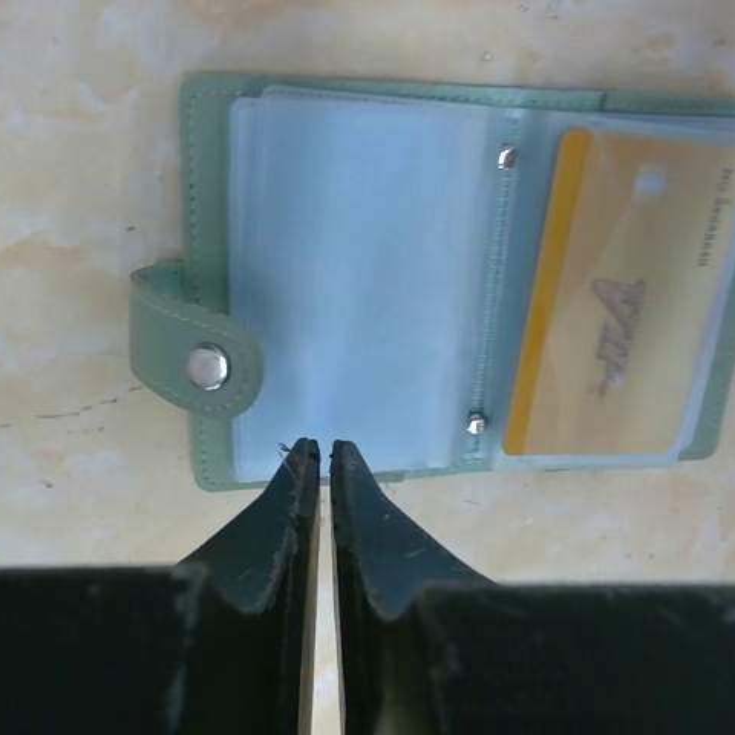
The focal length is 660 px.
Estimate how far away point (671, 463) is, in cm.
21.0
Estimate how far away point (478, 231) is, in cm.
17.2
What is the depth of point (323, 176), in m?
0.159
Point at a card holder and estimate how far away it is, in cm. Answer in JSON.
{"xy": [418, 215], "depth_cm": 16.7}
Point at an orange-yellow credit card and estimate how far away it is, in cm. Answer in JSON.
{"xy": [648, 192], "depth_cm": 17.1}
